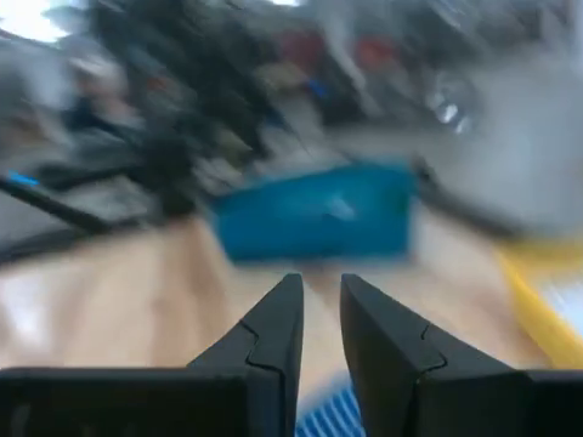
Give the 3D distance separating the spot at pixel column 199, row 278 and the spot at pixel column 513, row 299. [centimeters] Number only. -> 30.7
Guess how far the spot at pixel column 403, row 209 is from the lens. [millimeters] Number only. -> 438
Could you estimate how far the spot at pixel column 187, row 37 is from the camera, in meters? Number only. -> 0.462
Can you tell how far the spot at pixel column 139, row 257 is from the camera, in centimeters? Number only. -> 51.9
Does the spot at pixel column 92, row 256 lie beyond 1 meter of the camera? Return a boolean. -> False
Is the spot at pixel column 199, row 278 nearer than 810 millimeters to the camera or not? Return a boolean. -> True
